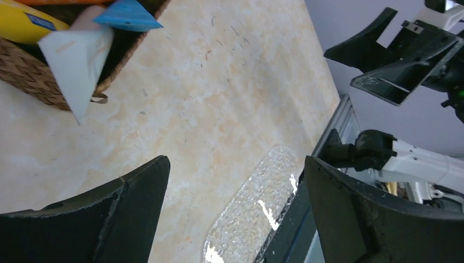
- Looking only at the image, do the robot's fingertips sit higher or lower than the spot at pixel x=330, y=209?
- higher
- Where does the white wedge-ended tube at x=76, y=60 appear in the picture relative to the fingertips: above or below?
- above
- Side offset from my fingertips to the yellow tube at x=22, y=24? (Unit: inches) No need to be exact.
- left: 5 in
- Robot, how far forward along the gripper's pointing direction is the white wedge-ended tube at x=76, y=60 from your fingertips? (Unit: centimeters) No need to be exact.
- 4 cm
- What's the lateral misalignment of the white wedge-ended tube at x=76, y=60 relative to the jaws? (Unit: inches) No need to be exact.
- left: 4 in
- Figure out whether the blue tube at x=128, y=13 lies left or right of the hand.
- left
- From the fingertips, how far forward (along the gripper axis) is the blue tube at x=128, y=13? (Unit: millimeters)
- 101 mm
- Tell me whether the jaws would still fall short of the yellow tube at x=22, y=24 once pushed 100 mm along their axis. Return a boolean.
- false
